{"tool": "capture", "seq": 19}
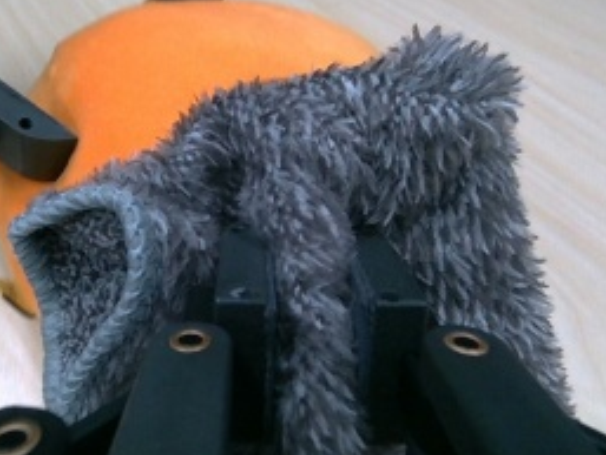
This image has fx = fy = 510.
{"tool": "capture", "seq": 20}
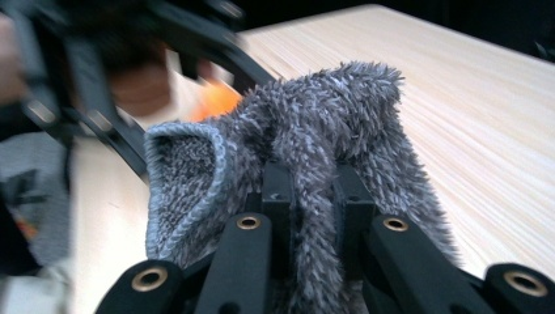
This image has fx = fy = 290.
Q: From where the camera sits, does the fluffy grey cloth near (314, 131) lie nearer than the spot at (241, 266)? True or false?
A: false
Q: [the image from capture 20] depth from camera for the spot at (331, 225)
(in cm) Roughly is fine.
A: 8 centimeters
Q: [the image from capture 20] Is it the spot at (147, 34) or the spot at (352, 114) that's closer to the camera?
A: the spot at (352, 114)
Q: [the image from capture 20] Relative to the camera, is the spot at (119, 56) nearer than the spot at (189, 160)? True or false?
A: false
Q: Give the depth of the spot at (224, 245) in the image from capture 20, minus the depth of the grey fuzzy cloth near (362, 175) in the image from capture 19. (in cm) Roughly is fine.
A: -3 centimeters
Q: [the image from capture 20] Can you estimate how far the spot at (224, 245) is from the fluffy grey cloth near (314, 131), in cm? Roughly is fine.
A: 4 centimeters
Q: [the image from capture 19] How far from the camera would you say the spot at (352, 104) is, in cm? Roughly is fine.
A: 9 centimeters
